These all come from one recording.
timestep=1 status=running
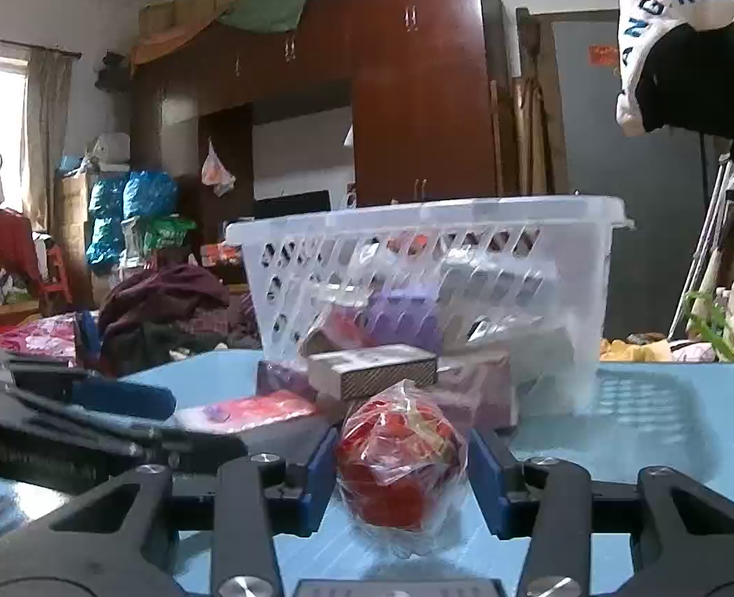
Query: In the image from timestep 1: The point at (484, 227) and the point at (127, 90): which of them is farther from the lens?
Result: the point at (127, 90)
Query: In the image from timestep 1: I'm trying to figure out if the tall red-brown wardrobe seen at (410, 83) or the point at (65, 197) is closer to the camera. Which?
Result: the tall red-brown wardrobe seen at (410, 83)
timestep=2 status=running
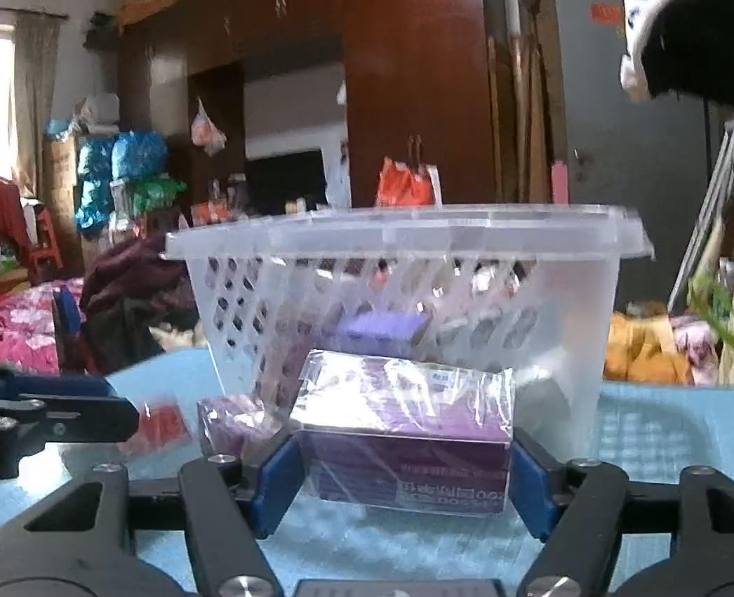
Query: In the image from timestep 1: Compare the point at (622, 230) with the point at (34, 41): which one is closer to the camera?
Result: the point at (622, 230)
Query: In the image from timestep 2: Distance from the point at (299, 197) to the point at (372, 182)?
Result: 0.65 metres
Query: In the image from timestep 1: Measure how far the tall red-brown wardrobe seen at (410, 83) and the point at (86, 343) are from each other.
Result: 2.12 metres
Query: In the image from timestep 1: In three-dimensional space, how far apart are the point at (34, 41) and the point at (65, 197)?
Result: 1.31 metres
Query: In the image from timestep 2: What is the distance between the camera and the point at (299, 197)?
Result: 3.16 metres
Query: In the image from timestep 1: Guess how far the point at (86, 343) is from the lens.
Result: 1.10 metres
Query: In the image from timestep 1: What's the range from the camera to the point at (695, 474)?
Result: 0.20 metres
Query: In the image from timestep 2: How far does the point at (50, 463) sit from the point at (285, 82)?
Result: 3.39 metres
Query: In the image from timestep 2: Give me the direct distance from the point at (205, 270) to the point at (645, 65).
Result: 1.21 metres
